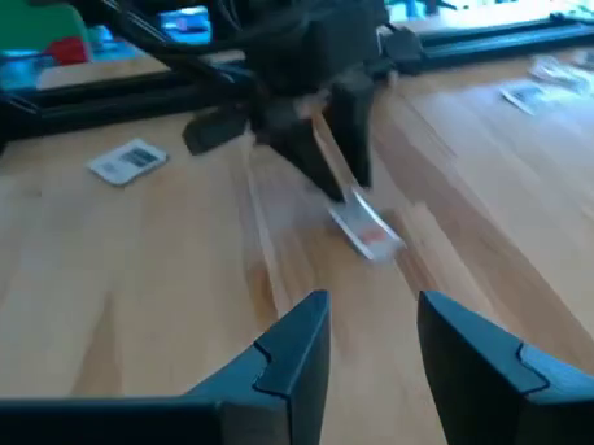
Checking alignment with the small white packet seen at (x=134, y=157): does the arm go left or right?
left
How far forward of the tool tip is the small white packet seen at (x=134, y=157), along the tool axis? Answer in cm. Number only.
29.5
